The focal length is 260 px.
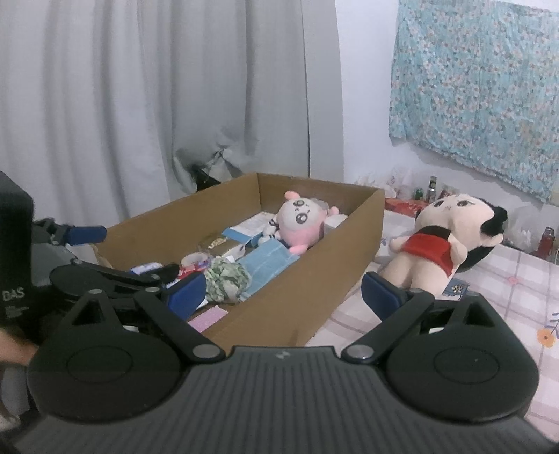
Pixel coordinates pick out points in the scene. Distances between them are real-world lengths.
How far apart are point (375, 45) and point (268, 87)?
75.5 centimetres

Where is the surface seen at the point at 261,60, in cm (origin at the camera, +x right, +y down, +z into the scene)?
(-14.3, -87.9, 131.2)

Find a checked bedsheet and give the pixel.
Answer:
[507,279]

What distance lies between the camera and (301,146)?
1.592m

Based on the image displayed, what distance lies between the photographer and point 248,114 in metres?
1.413

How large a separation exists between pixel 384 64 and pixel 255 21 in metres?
0.871

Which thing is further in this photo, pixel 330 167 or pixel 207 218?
pixel 330 167

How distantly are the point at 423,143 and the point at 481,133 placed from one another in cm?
42.4

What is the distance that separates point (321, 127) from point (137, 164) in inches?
40.35

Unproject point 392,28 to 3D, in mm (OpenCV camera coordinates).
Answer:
(731, -1275, 1348)

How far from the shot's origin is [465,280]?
307mm

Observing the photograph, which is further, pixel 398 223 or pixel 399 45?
pixel 399 45

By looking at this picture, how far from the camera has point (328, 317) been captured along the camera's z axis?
1.019 feet

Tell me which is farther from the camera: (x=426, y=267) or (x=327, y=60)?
(x=327, y=60)

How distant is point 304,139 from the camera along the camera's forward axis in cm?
158.8

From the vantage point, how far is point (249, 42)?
1274 mm

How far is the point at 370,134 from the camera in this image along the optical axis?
59.88 inches

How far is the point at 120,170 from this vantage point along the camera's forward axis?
0.971 metres
